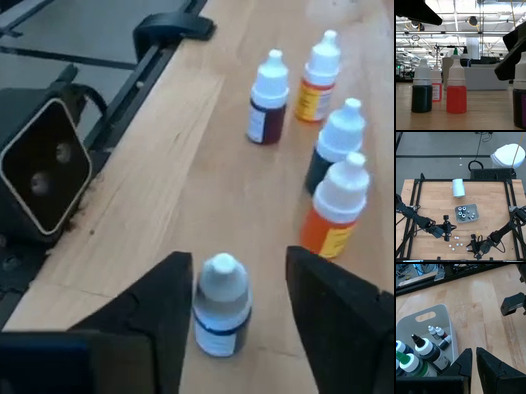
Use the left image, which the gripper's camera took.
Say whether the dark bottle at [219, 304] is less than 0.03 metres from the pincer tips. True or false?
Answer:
True
